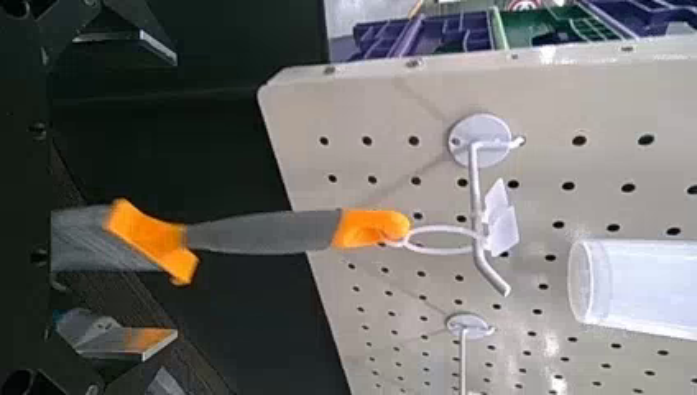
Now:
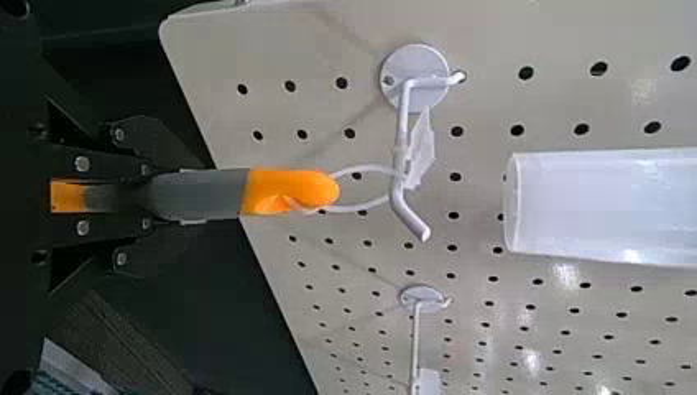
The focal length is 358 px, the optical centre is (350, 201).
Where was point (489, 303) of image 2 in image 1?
[531, 333]
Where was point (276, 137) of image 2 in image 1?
[349, 181]
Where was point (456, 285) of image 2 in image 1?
[501, 315]
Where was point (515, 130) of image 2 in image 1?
[566, 186]
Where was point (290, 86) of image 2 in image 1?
[367, 140]
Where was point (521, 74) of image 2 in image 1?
[575, 142]
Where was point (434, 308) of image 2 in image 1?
[479, 335]
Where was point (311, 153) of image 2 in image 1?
[379, 196]
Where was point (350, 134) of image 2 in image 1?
[416, 181]
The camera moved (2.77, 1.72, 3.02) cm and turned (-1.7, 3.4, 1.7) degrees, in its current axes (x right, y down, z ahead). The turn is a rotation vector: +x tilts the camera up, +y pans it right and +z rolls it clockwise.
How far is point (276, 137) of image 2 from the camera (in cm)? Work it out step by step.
In image 1: (349, 181)
Lens distortion: small
Without the rotation = (349, 181) rotated by (1.7, -3.4, -1.7) degrees = (327, 171)
Parallax in x = 327 - 276 = 51 px
Pixels from centre = 327 - 350 = -23 px
Depth = (focal length × move right - pixels from centre × move ahead) / parallax = (358 × 2.77 - (-23) × 3.02) / 51 = (991.66 - (-69.46)) / 51 = 1061.12 / 51 = 20.8 cm
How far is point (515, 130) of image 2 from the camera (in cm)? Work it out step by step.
In image 1: (566, 186)
Lens distortion: small
Without the rotation = (566, 186) rotated by (1.7, -3.4, -1.7) degrees = (538, 170)
Parallax in y = 170 - 130 = 40 px
Pixels from centre = 170 - 201 = -31 px
Depth = (focal length × move down - pixels from centre × move ahead) / parallax = (358 × 1.72 - (-31) × 3.02) / 40 = (615.76 - (-93.62)) / 40 = 709.38 / 40 = 17.7 cm
